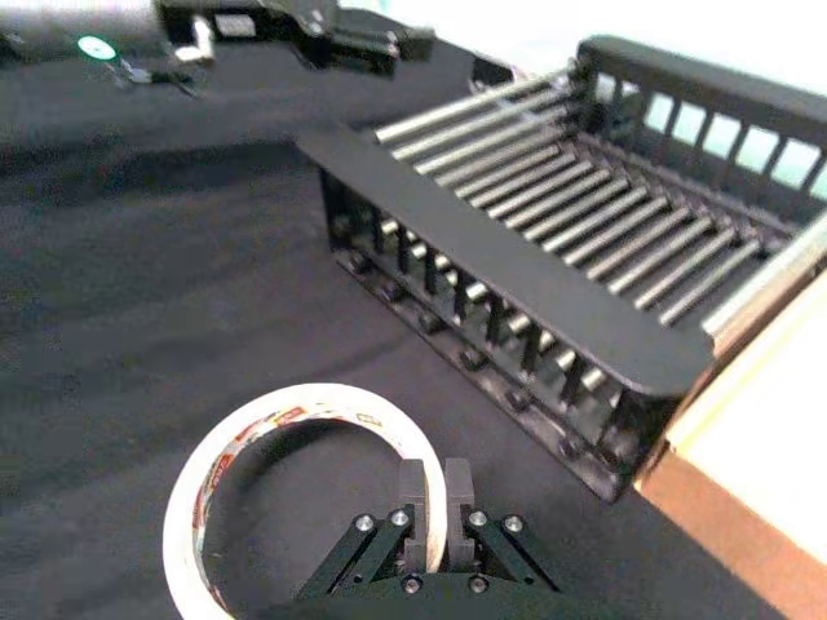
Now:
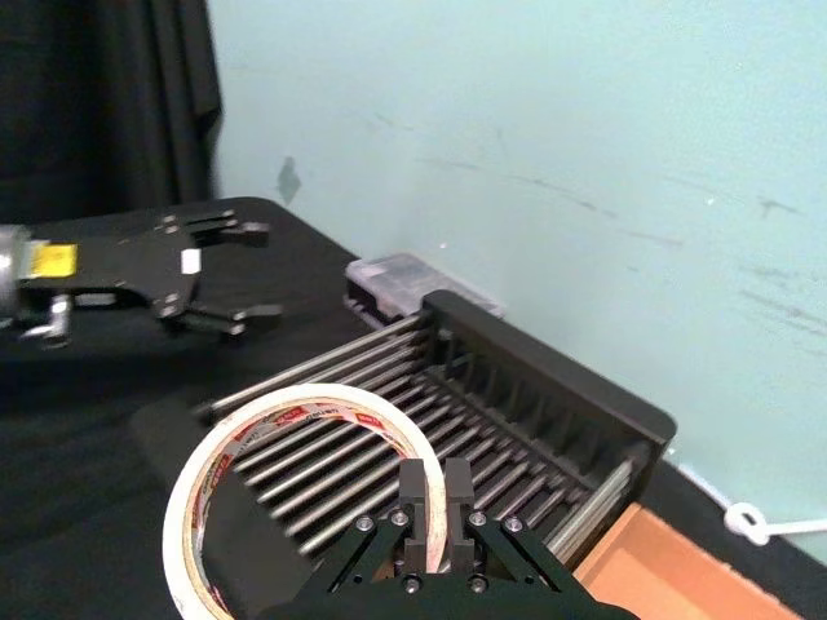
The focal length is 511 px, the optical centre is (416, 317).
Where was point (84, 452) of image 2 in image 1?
[240, 220]
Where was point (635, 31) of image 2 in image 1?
out of view
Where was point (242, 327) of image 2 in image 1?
[396, 51]
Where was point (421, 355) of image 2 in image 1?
[574, 119]
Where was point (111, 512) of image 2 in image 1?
[279, 264]
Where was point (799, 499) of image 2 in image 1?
out of view
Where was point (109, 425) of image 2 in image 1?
[257, 199]
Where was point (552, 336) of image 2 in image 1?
hidden
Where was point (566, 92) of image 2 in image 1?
out of view
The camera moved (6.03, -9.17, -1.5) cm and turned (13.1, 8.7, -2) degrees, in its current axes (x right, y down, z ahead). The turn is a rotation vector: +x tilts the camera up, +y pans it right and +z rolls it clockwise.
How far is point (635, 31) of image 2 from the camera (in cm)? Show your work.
Same point in image 1: out of view, so can't triangulate
Depth ≈ 35.3 cm
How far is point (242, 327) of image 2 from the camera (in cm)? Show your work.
Same point in image 1: (396, 51)
Lens distortion: small
Without the rotation = (396, 51) rotated by (-13.1, -8.7, 2) degrees = (329, 181)
Shift in y = 181 − 327 = -146 px
Pixels from centre = 181 − 317 = -136 px
Depth = (focal length × move down − pixels from centre × move ahead) / shift = (511 × (-9.17) − (-136) × (-1.5)) / (-146) = (-4685.87 − 204) / (-146) = -4889.87 / (-146) = 33.5 cm
